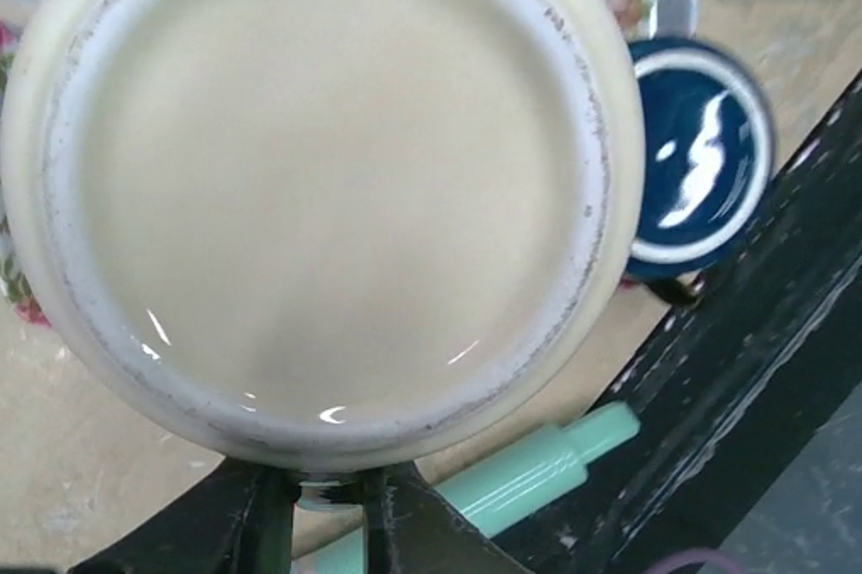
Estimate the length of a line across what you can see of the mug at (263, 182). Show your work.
True size ≈ 8.1 cm
Endpoints: (2, 182), (640, 182)
Size in the image = 640 - 2 = 638 px
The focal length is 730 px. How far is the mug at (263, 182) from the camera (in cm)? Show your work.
Depth = focal length · true size / size in the image = 730 · 8.1 / 638 = 9.3 cm
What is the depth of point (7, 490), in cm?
32.2
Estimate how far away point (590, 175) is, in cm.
9.2
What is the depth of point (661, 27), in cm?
32.0
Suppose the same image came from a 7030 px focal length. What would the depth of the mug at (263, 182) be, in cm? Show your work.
Depth = focal length · true size / size in the image = 7030 · 8.1 / 638 = 89.3 cm
